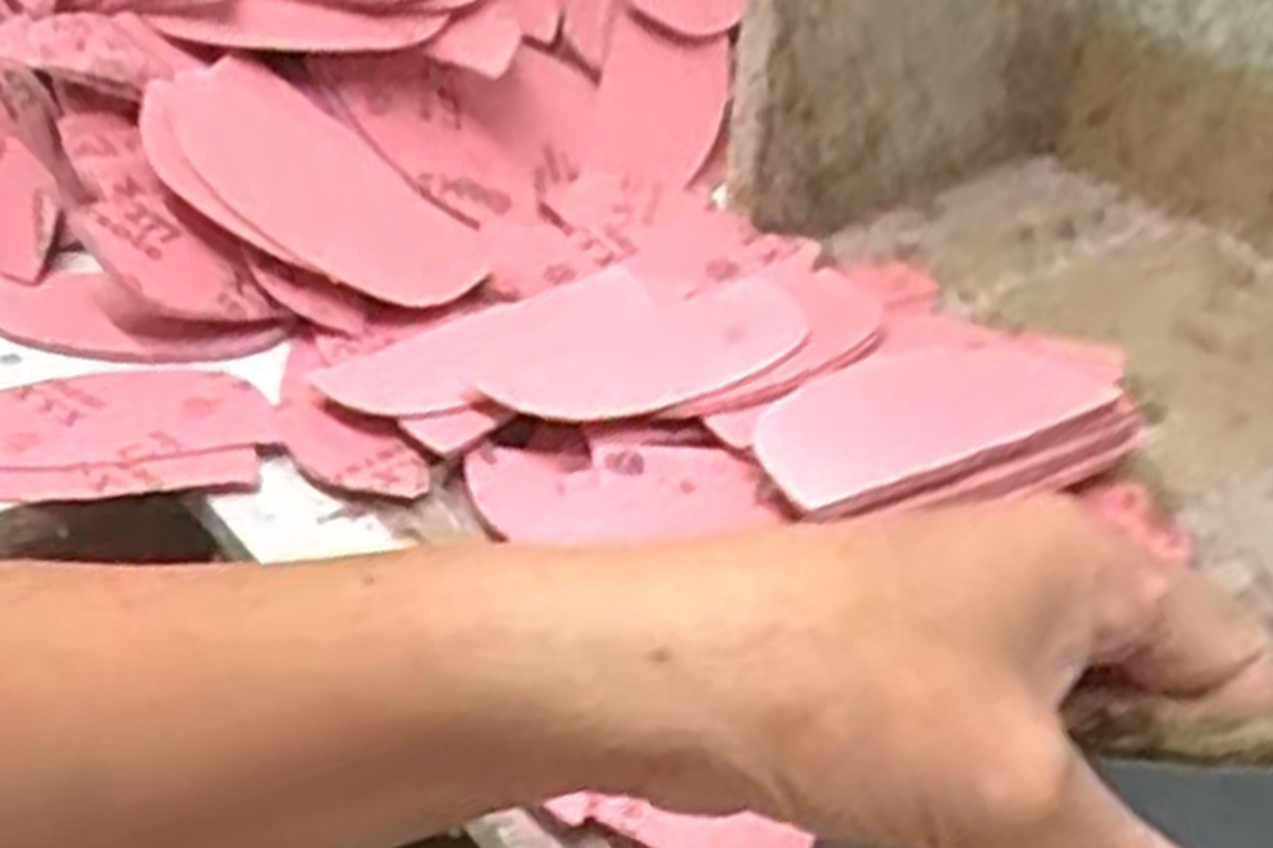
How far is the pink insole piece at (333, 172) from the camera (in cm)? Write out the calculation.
Edge pixels: (174, 77), (446, 305)
True size ≈ 14.6 cm
Size in pixels = √((446 − 174)² + (305 − 77)²) = 355 px
Focal length ≈ 1440 px
Depth = focal length × true size ÷ size in pixels = 1440 × 14.6 ÷ 355 = 59.2 cm
